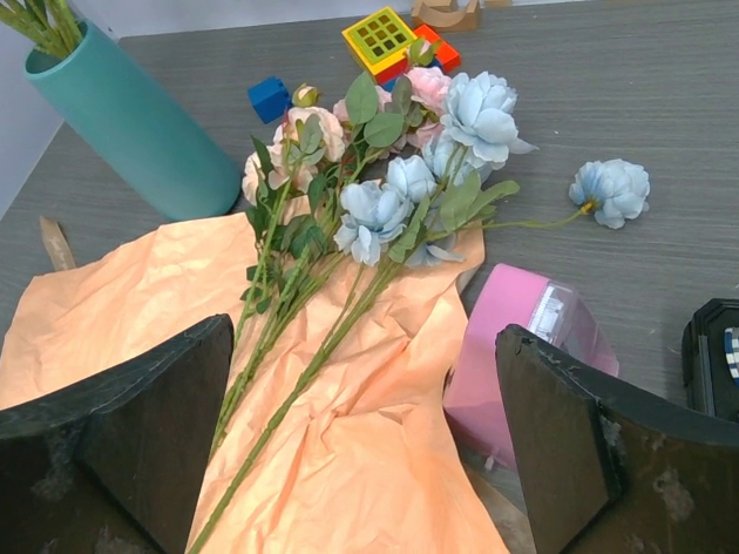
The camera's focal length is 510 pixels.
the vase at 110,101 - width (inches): 3
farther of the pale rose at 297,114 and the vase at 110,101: pale rose
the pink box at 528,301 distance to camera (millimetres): 211
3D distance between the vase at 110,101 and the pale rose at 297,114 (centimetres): 17
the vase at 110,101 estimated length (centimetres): 20
